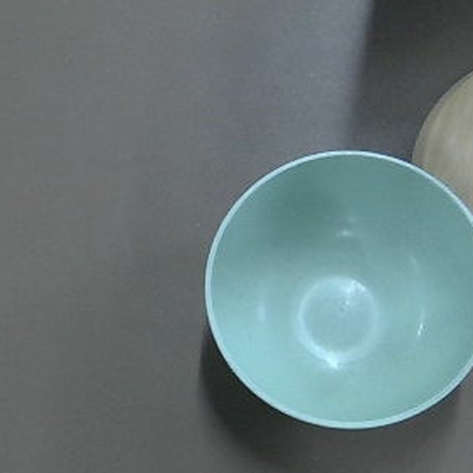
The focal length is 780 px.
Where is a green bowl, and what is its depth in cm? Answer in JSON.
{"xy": [352, 281], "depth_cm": 41.0}
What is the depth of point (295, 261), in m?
0.41
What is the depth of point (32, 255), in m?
0.44
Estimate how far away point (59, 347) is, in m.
0.43
